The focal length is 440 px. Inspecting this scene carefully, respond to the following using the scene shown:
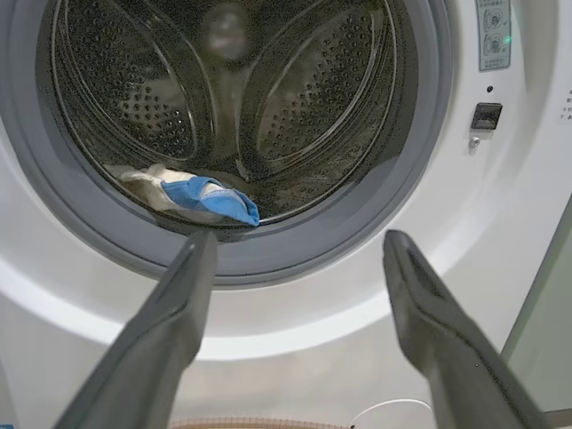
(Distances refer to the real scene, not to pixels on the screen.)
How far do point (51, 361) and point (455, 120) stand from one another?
40.8 centimetres

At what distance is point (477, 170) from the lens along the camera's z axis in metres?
0.360

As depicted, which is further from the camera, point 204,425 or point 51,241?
point 204,425

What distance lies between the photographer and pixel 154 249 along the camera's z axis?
0.390 metres

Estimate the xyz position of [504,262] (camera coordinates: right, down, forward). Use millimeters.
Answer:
(202, 45, 400)

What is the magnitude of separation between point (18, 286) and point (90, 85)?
0.176 meters

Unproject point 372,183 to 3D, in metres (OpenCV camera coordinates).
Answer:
(0.074, -0.026, 0.372)

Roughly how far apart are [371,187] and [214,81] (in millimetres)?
205

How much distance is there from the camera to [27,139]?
30.6cm

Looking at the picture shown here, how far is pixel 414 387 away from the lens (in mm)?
492

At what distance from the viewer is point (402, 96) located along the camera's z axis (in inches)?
13.06

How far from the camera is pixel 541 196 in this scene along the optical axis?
362mm

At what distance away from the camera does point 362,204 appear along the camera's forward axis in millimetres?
377

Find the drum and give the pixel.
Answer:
(230, 48)

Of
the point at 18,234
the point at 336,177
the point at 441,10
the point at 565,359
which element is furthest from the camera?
the point at 565,359

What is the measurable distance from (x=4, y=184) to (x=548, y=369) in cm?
58.9

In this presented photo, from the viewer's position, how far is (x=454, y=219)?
1.268ft

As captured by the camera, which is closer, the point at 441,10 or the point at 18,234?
the point at 441,10
